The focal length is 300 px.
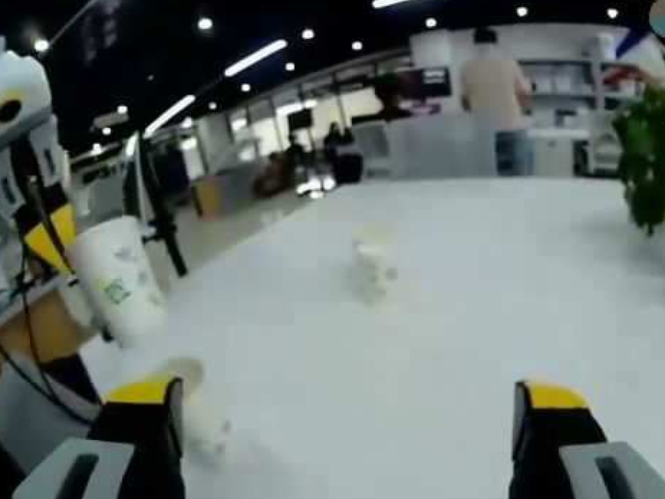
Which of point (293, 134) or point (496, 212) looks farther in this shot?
point (293, 134)

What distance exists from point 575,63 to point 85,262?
5464 mm

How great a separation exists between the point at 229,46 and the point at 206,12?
113.8 cm

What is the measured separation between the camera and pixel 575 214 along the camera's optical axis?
0.56 meters

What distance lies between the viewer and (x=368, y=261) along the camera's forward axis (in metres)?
0.43

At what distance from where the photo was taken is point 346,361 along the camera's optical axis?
350 millimetres

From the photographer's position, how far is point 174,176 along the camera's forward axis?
538.7 cm

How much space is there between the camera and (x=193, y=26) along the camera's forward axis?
9.445 feet

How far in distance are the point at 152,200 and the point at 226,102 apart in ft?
19.10

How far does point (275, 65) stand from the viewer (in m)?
5.29

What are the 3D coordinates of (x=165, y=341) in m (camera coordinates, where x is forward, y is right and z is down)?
(0.471, -0.300, 0.164)

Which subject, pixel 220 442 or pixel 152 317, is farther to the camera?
pixel 220 442

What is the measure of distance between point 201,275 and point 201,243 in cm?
352.8

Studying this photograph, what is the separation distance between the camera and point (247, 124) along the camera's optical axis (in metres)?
5.77

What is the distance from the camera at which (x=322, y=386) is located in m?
0.32

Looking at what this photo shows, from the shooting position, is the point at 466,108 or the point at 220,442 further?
the point at 466,108

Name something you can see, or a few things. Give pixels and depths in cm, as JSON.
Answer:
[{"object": "round white table", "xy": [473, 331], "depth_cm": 33.8}]

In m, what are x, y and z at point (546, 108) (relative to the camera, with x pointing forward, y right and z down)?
(3.436, 3.232, -2.160)
